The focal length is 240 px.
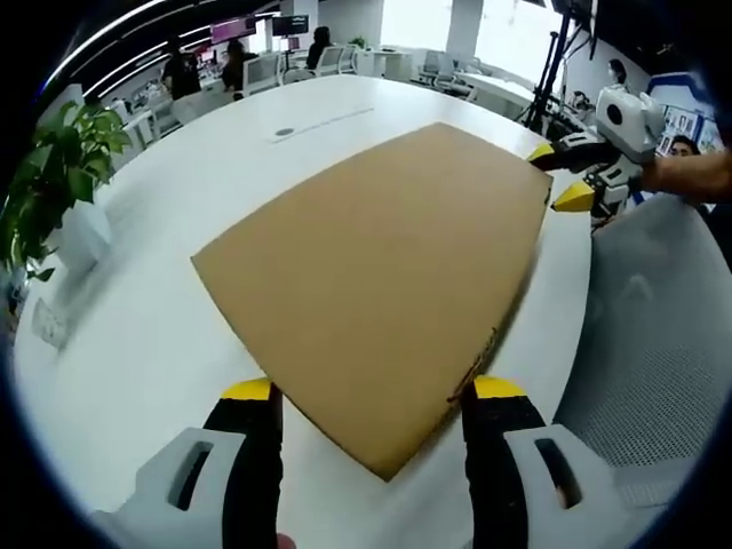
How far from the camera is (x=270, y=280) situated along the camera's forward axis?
10.6cm

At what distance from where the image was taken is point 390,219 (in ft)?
0.435

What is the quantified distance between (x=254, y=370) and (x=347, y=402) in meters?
0.129

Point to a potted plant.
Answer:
[64, 172]

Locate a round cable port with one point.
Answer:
(284, 132)

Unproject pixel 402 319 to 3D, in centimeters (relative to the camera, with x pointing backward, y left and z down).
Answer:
(-9.9, -1.2, 2.0)

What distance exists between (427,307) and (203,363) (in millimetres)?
198

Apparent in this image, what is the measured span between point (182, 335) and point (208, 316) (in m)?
0.038

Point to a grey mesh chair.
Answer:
[657, 343]

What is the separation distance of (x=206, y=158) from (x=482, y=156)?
50.3 cm

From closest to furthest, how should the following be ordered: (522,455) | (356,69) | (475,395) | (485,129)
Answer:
(522,455) < (475,395) < (485,129) < (356,69)

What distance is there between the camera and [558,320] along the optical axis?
8.14 inches

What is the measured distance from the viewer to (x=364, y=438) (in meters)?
0.076

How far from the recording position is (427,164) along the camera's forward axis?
0.173 meters

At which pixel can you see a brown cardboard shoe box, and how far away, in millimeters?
[378, 264], 114 millimeters

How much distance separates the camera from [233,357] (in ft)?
0.570

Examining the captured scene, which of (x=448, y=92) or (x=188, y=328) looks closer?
(x=188, y=328)

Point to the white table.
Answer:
[150, 343]

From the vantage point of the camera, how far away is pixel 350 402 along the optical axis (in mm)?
81

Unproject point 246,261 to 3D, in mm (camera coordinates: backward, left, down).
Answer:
(-112, 65, -6)

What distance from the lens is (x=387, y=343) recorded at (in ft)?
0.303

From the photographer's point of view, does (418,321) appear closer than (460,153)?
Yes
